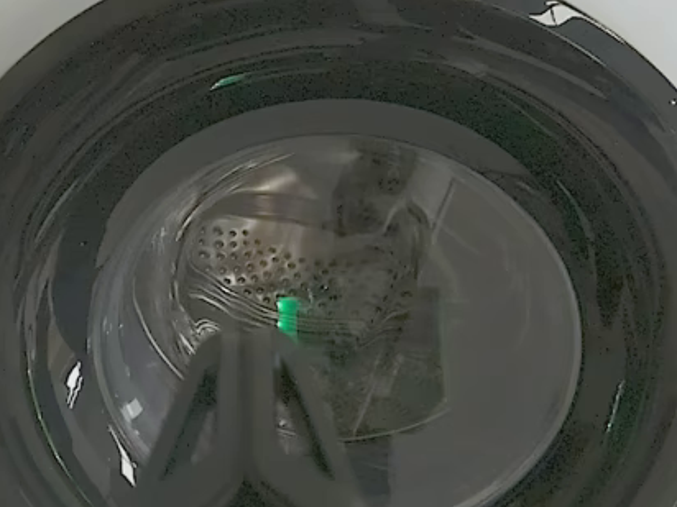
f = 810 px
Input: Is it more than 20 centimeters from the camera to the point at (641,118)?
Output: yes
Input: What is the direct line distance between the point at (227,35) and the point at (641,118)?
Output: 18.9 centimeters
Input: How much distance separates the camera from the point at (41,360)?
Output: 45.0 centimeters
